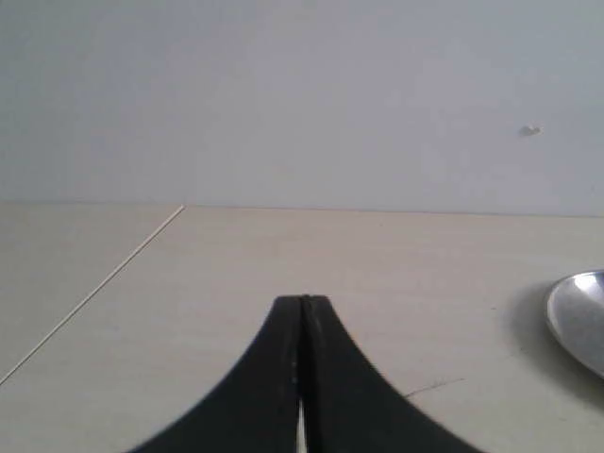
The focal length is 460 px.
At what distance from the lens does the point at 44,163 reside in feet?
2.472

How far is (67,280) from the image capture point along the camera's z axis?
56.9 cm

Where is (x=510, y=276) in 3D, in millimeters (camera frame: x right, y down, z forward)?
(236, 80, 527)

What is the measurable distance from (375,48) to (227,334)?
1.275ft

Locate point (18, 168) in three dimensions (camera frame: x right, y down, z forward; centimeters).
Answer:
(-46.0, -6.0, 76.6)

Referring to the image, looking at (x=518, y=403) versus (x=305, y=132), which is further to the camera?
(x=305, y=132)

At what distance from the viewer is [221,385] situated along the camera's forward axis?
0.250 ft

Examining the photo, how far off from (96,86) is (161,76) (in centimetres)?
10.2

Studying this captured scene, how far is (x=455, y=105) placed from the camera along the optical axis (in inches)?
24.07

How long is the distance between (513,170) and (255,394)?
0.648 meters

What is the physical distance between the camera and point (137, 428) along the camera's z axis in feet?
1.188

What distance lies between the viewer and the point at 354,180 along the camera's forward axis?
68.5 cm

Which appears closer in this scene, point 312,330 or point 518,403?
point 312,330

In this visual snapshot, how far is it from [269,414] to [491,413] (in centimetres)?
35.0

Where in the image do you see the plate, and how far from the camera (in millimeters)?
(580, 321), 440 millimeters

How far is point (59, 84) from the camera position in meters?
0.679

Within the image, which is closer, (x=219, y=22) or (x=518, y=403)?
(x=518, y=403)

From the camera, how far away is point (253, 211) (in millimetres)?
725
